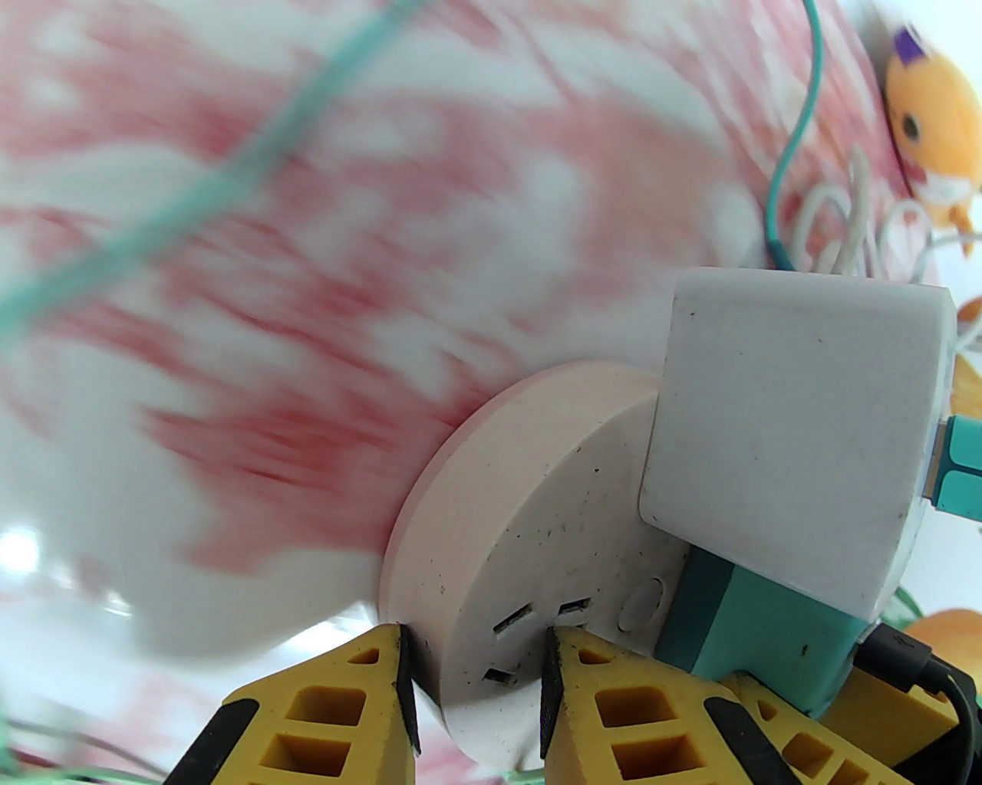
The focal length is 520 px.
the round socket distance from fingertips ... 3.6 centimeters.
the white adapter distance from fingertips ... 6.9 centimeters.
